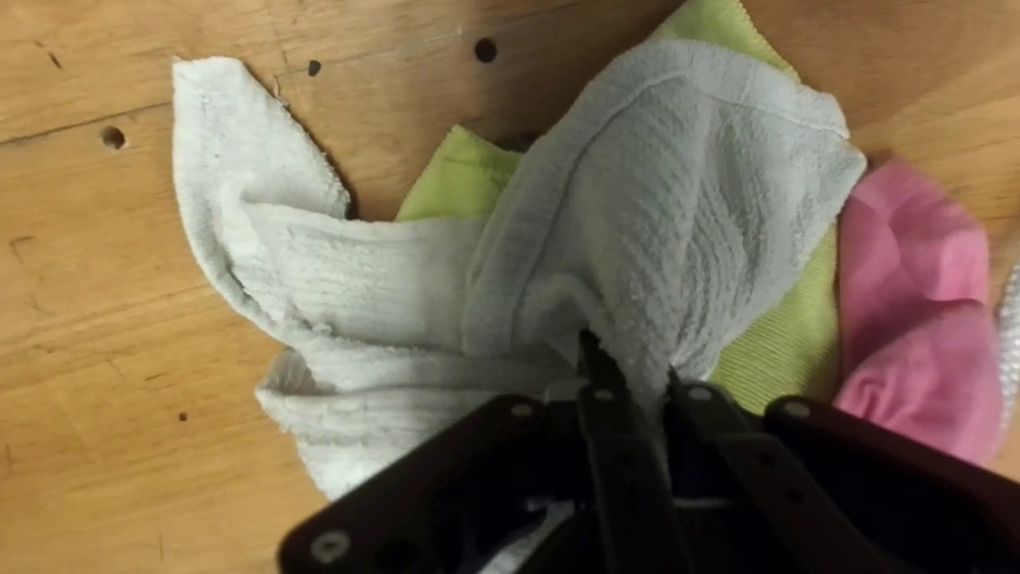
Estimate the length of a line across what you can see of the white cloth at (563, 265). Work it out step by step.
True size ≈ 23.9 cm
Edges: (209, 280), (807, 256)
Size in pixels = sqrt((807 - 209)^2 + (280 - 256)^2) = 598 px
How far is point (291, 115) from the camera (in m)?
0.249
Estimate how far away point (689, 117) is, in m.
0.169
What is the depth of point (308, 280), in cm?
21.9
